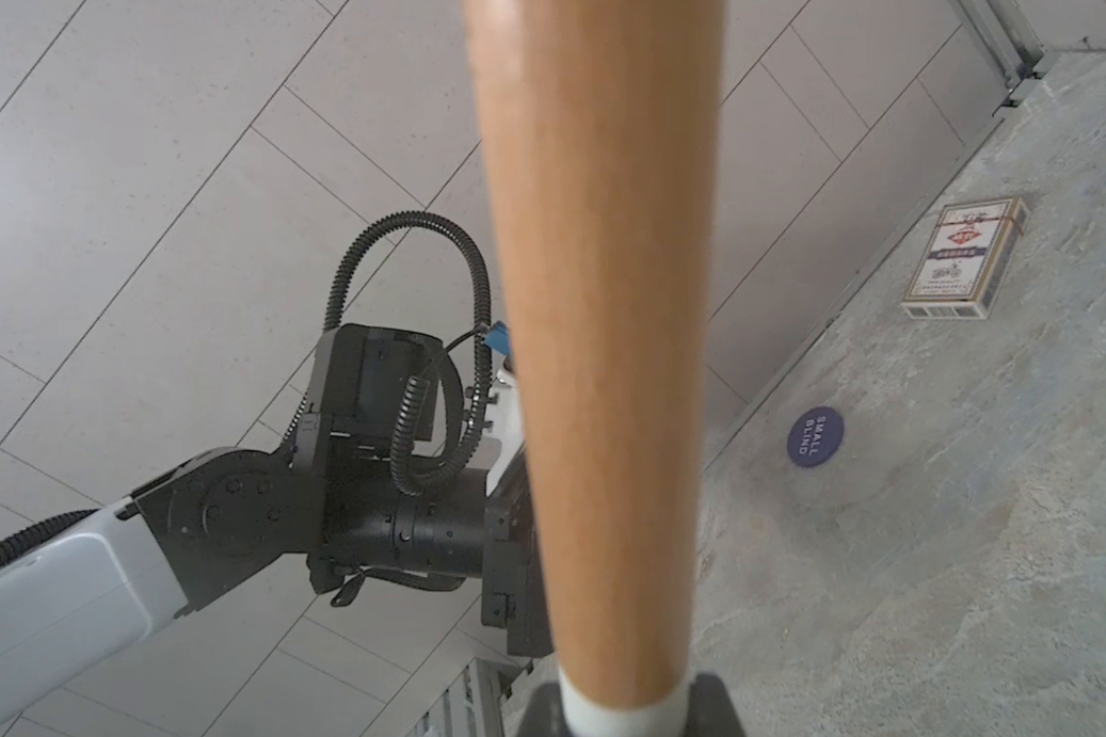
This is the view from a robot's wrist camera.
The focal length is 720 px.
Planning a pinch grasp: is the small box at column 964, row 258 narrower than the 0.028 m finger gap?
No.
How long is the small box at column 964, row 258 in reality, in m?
0.095 m.
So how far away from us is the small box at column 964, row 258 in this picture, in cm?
53.6 cm.
